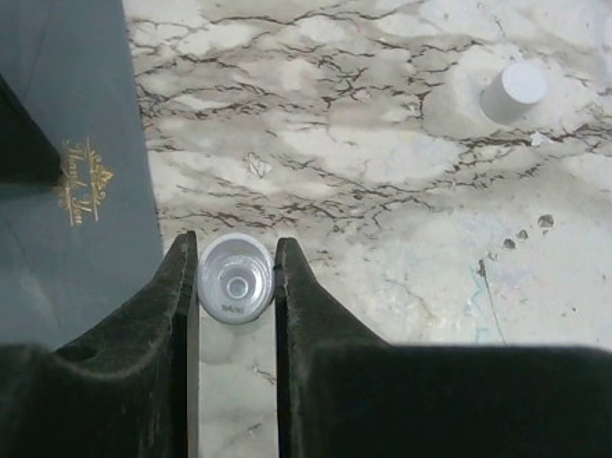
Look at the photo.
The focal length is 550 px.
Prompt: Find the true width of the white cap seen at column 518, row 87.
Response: 1.8 cm

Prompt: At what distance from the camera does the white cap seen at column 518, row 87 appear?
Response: 22.1 cm

